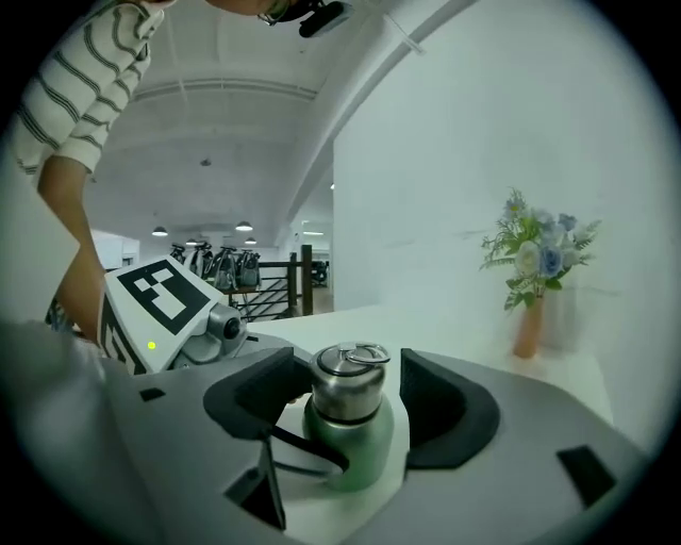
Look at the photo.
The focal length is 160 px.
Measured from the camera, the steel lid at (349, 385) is 0.08 metres away.
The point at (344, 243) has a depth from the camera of 1.17 metres.
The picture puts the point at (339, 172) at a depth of 1.21 metres.
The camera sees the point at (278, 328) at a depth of 0.50 metres.
